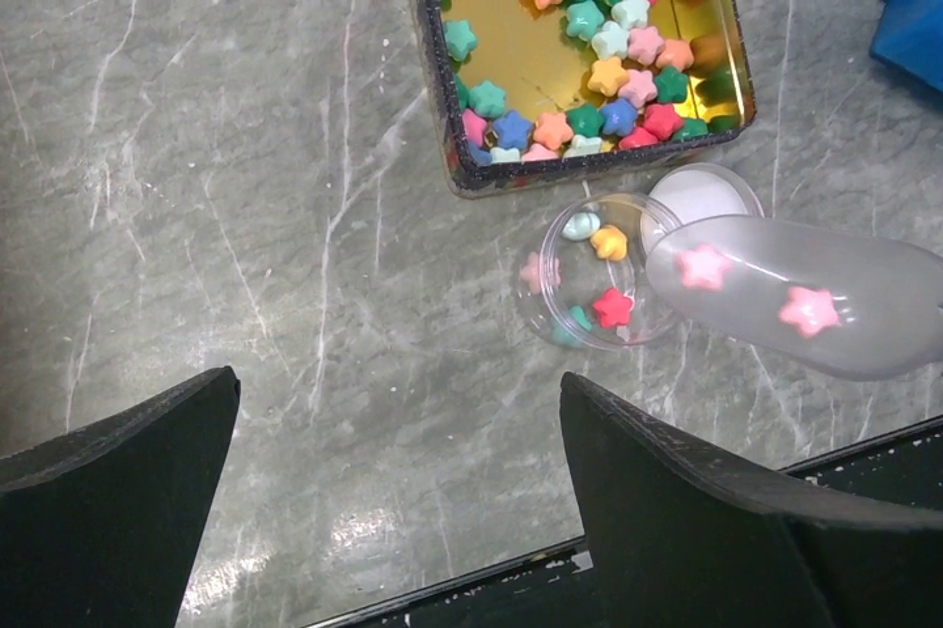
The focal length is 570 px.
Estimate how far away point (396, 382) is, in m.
0.33
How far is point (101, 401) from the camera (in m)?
0.31
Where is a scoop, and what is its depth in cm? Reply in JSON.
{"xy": [854, 301], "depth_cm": 21.6}
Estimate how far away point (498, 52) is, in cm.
34.7
